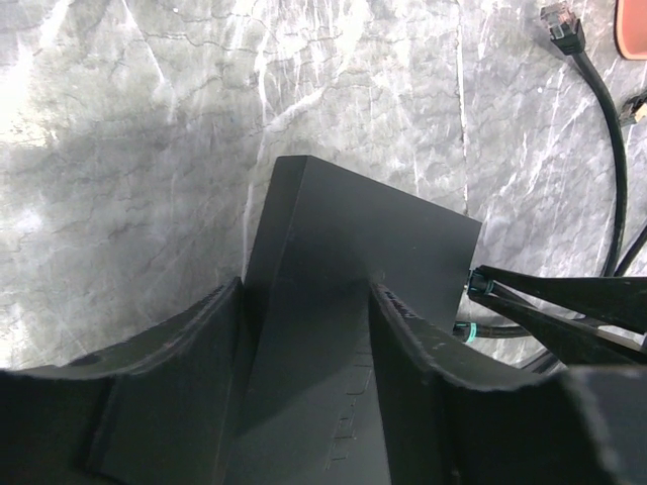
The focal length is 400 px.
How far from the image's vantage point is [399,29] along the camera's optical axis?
175 mm

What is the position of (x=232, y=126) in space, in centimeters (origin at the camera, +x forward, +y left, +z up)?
(14.4, 3.3, 4.3)

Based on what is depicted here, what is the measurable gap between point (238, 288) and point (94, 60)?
8.4 centimetres

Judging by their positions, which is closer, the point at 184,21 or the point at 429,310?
the point at 184,21

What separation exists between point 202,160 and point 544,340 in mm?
157

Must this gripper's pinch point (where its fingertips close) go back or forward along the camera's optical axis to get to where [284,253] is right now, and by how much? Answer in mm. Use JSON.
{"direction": "back", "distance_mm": 18}

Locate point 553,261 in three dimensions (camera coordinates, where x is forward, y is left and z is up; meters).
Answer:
(0.272, -0.160, -0.011)

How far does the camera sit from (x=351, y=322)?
0.15 m

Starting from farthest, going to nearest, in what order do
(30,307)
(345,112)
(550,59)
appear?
(550,59) → (345,112) → (30,307)

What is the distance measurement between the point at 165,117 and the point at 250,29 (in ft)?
0.15

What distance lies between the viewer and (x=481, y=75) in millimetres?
206

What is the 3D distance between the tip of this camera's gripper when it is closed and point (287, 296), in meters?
0.02

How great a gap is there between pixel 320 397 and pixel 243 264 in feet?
0.20

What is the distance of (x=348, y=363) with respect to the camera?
0.511 feet

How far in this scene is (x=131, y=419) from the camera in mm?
61

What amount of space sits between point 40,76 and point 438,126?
162 mm

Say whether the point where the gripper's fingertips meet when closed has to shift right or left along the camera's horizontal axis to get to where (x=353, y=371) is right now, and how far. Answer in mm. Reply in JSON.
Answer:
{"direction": "right", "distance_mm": 18}

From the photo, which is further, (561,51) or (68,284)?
(561,51)

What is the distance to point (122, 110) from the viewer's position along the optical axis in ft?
0.41

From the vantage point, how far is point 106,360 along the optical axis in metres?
0.08

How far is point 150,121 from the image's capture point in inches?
5.11

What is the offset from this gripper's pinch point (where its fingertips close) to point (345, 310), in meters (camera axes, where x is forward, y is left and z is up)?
(0.001, -0.015, -0.007)

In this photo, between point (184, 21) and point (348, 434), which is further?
point (348, 434)

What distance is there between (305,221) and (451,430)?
0.09 m

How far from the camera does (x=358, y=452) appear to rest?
168 millimetres

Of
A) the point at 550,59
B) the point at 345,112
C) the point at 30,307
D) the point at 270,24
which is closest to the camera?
the point at 30,307

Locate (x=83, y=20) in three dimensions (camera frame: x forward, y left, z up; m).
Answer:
(0.116, 0.071, 0.067)
